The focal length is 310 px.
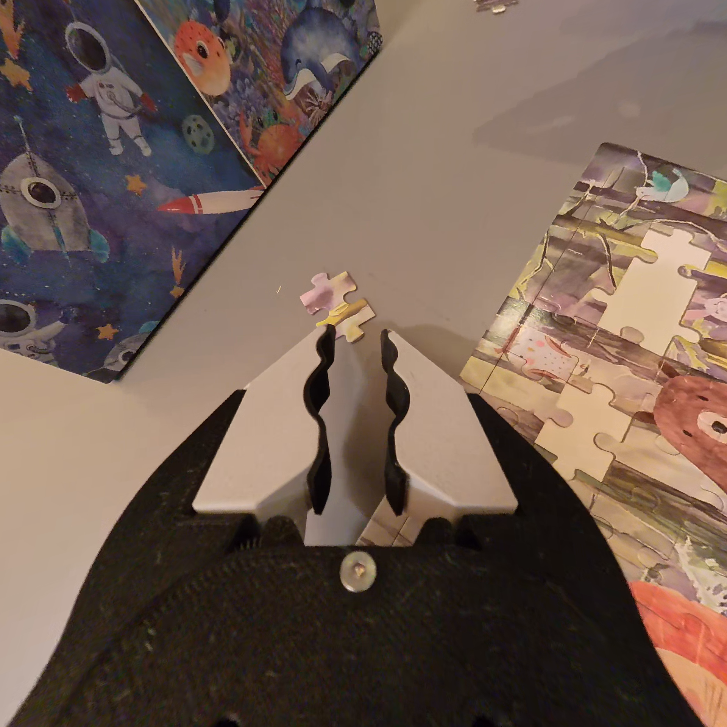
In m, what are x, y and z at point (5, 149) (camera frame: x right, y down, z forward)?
(-0.134, -0.080, 0.114)

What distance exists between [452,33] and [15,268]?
313 mm

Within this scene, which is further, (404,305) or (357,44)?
(357,44)

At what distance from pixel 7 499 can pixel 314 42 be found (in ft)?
1.025

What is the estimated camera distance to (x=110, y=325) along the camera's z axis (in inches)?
6.28

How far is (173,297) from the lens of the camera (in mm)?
179

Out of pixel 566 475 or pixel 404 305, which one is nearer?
pixel 566 475

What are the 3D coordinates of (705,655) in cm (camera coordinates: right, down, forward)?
(12.8, 10.9, 11.4)

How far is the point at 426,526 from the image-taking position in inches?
2.37

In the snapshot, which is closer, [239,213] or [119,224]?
[119,224]

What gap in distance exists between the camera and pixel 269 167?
196 mm

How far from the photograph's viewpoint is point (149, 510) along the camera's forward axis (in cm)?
6.2

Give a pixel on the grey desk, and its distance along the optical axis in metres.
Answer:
(413,177), 0.194 metres

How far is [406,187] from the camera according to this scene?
0.630ft

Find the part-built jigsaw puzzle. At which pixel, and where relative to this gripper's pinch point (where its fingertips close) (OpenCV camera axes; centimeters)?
(613, 373), offset (12.1, 1.9, -0.6)

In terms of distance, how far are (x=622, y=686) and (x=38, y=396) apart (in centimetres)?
26.0

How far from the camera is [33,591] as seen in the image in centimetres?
14.6

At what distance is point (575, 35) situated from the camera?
0.214 metres

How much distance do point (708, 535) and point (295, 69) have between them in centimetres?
31.5
